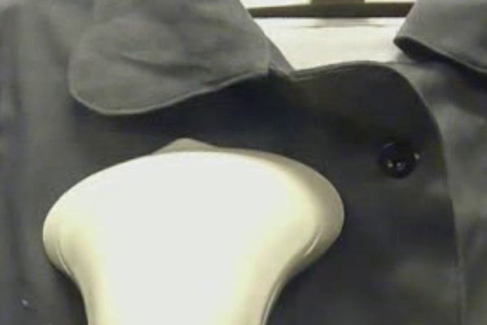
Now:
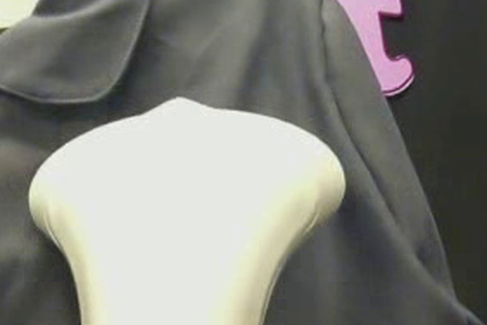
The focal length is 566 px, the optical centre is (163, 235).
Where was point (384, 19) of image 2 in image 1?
out of view
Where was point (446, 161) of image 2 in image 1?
out of view
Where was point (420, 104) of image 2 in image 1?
out of view
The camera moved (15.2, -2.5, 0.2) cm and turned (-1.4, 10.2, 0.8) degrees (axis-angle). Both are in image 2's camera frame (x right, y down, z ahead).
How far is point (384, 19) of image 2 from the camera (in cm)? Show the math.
Match in image 1: out of view, so can't triangulate
Depth ≈ 90.0 cm
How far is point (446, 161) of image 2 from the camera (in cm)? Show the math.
Match in image 1: out of view, so can't triangulate
Depth ≈ 88.3 cm
